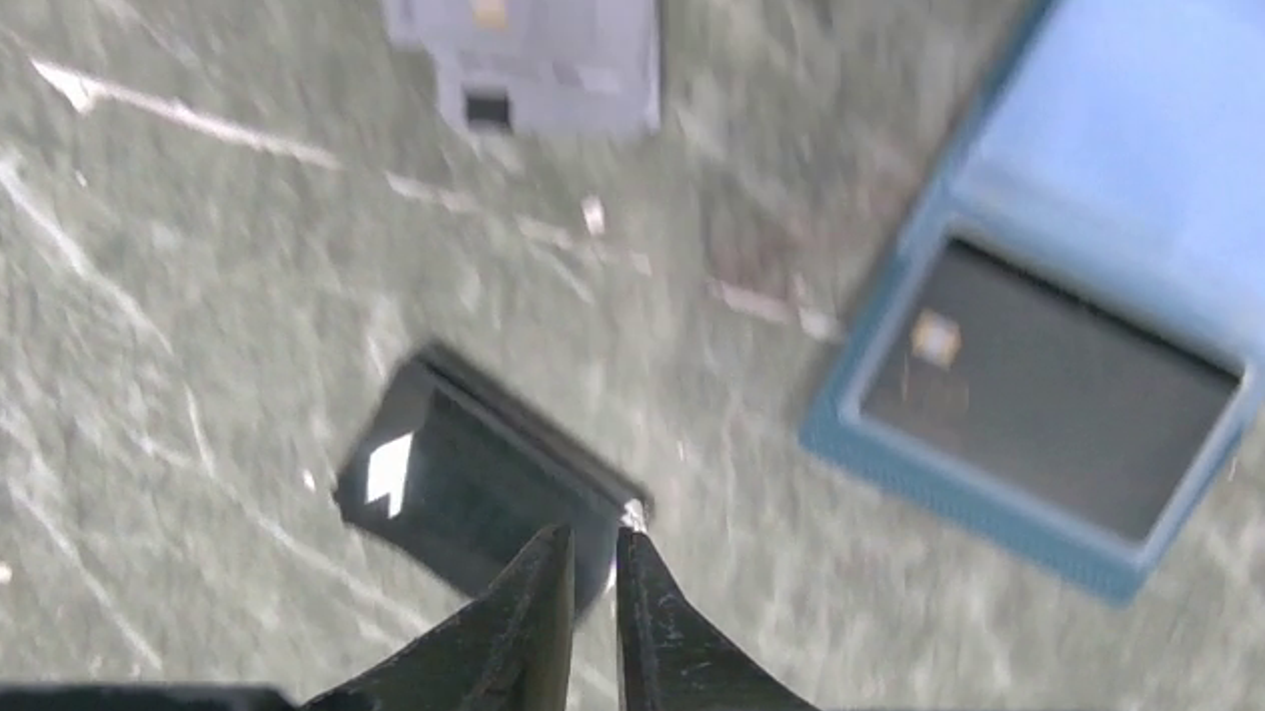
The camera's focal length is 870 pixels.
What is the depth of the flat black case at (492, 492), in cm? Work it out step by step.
True size ≈ 6.1 cm
Edge pixels: (439, 578), (541, 415)
Apparent size = √((541 - 439)² + (578 - 415)²) = 192 px
Depth = focal length × true size / apparent size = 870 × 6.1 / 192 = 27.6 cm
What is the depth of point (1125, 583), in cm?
24.0
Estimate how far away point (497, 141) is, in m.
0.24
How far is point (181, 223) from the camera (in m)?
0.27
